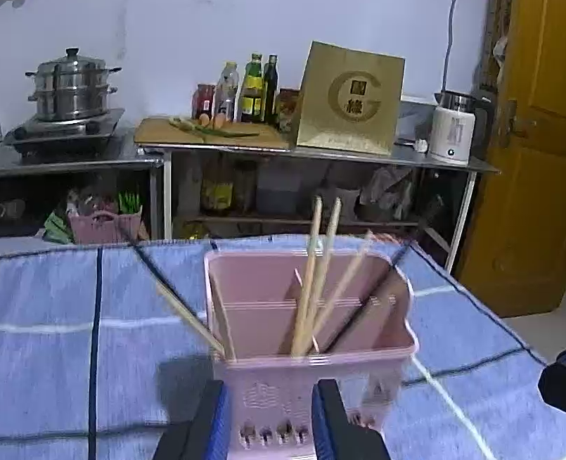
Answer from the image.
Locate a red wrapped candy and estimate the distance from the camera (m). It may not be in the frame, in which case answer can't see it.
can't see it

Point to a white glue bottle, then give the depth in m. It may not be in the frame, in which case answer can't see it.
can't see it

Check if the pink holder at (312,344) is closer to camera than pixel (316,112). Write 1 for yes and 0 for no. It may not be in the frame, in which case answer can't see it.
1

